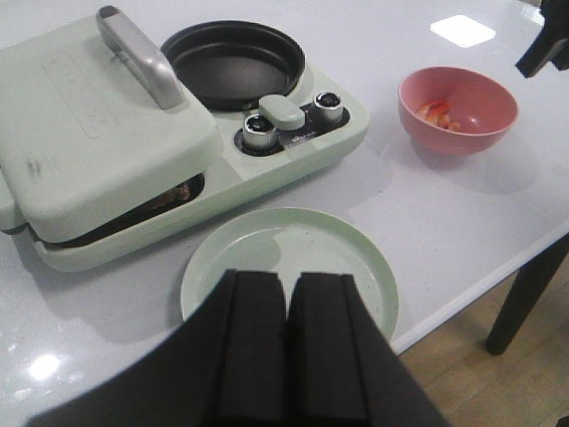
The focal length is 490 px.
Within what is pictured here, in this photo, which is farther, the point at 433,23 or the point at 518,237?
the point at 433,23

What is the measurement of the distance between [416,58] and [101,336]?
0.572m

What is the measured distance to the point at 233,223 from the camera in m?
0.469

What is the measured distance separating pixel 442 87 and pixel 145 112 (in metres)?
0.378

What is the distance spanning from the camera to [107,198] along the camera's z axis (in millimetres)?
381

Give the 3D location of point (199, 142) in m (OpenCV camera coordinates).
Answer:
(-0.070, -0.059, 0.404)

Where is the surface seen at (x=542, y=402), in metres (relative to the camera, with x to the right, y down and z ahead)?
(0.614, 0.448, 1.191)

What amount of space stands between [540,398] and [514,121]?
3.040ft

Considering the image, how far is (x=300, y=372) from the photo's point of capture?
0.080 m

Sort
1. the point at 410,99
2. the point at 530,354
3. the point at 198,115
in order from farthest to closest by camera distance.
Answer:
the point at 530,354
the point at 410,99
the point at 198,115

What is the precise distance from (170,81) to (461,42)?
538 millimetres

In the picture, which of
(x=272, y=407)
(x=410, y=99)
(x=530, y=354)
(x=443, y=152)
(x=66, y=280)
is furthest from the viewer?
(x=530, y=354)

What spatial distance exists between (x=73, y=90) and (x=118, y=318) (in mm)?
207

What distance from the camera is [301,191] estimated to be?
53.1 centimetres

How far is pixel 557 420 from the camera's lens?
45.75 inches

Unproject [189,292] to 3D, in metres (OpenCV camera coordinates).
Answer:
(-0.081, 0.067, 0.422)

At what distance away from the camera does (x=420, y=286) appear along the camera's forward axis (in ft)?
1.498

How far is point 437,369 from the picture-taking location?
123.6 centimetres

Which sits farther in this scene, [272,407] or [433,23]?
[433,23]

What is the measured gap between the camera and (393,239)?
1.618ft

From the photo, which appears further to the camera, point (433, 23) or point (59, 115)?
point (433, 23)

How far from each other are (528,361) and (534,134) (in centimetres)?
85.0

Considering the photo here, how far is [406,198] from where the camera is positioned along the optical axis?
532 mm
